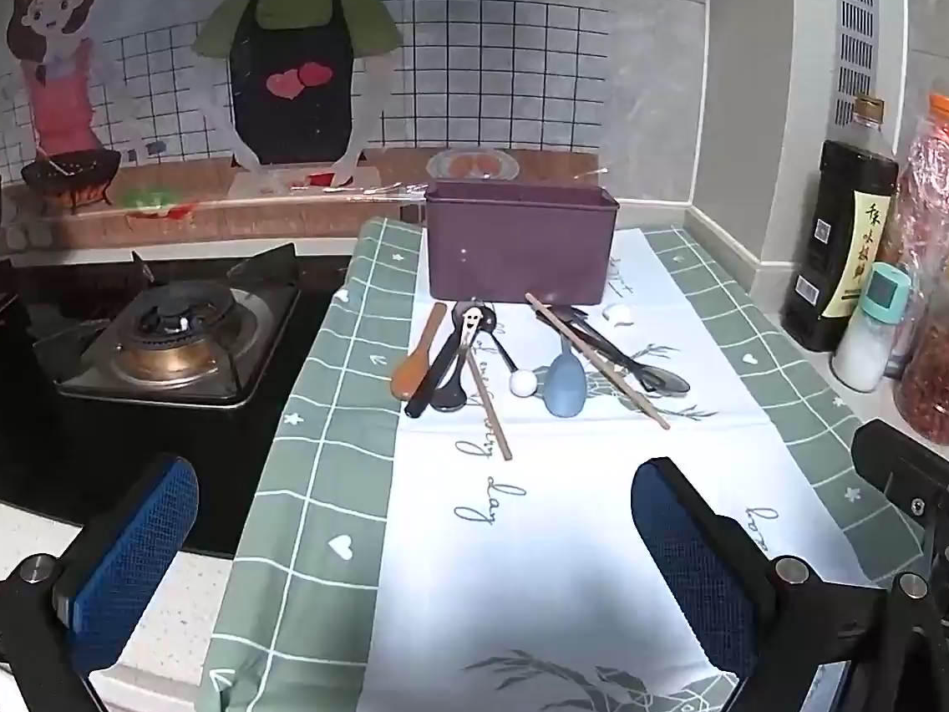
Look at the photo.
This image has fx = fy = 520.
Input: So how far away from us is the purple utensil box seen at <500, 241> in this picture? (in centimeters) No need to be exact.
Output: 49 centimeters
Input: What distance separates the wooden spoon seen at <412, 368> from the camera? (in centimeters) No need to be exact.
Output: 42 centimeters
